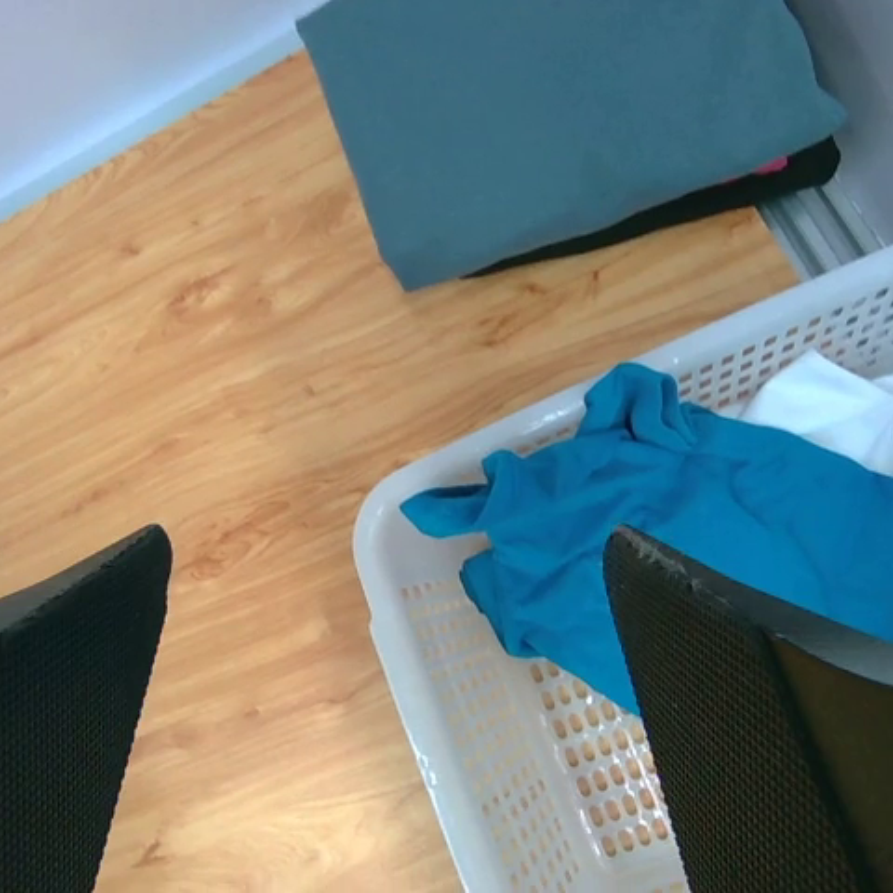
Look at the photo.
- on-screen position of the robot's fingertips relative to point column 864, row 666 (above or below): above
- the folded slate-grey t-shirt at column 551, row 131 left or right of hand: right
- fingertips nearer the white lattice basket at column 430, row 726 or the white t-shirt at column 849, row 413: the white lattice basket
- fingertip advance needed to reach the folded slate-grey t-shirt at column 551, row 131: 29.3 centimetres
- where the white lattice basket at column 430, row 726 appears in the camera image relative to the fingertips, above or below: below
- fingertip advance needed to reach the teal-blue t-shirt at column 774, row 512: 11.5 centimetres
